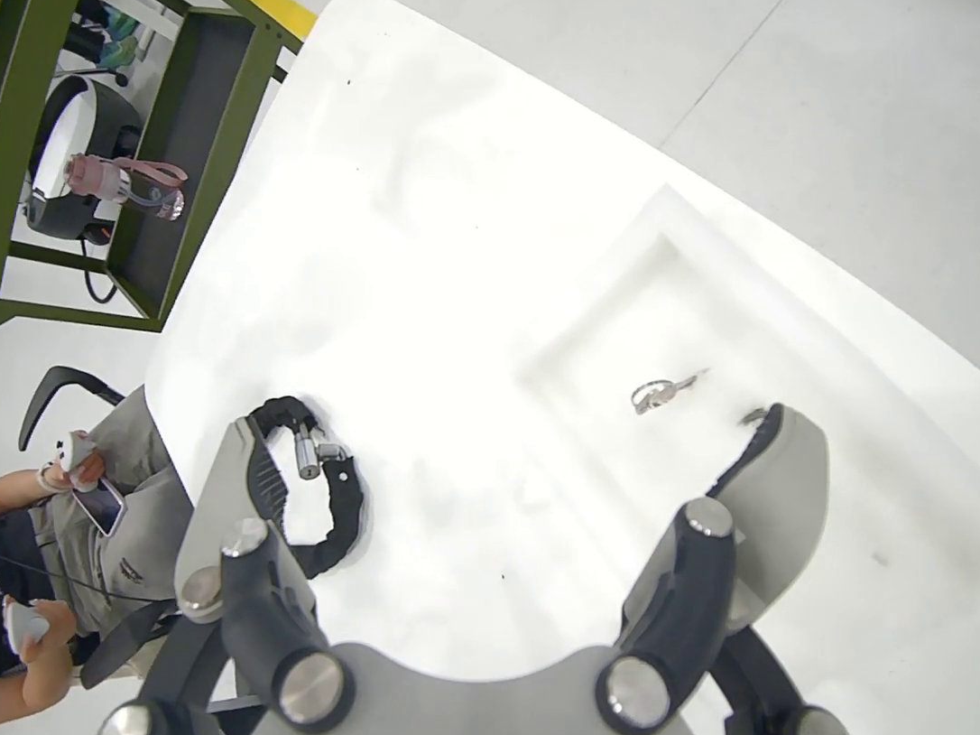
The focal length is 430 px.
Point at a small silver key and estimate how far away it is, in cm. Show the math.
Position in the image: (661, 394)
Endpoints: (633, 405), (703, 369)
Size in the image = √((703 − 633)² + (405 − 369)²) = 79 px
Actual size ≈ 4.7 cm
Depth = focal length × actual size / size in the image = 430 × 4.7 / 79 = 25.6 cm
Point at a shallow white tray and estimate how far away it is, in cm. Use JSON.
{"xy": [924, 441], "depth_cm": 20.3}
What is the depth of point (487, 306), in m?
0.337
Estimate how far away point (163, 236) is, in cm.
94.7
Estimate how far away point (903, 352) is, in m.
0.211
